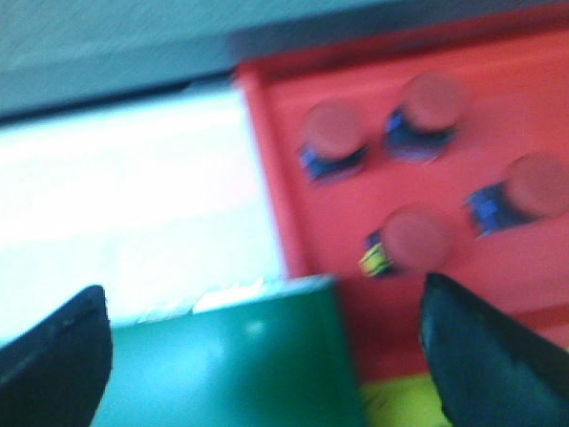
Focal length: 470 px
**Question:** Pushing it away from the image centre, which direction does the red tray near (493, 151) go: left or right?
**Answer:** right

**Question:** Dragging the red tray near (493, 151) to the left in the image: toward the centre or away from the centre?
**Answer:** toward the centre

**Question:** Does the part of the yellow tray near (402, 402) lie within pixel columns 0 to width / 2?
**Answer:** no

